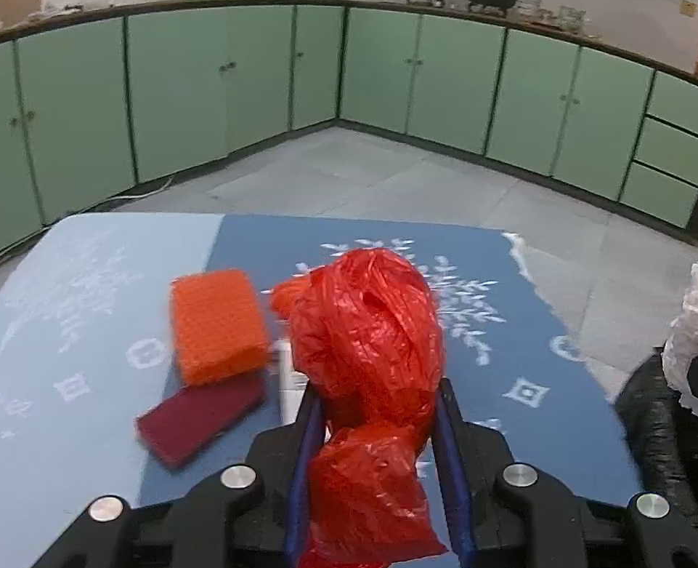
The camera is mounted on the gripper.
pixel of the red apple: Not in frame.
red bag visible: YES.
